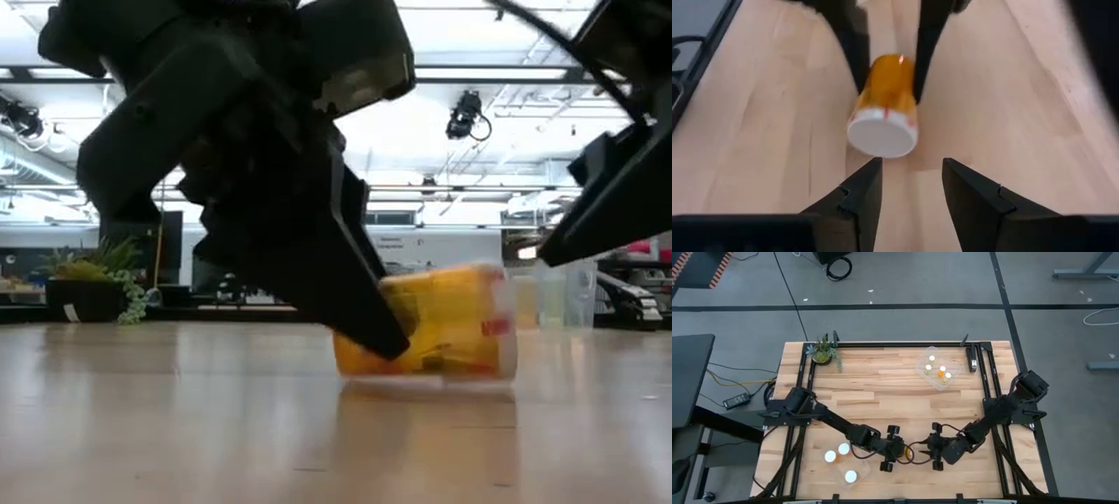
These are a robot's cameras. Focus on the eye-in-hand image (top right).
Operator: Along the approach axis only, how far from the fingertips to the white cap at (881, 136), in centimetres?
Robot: 2.7 cm
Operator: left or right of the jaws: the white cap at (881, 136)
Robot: left
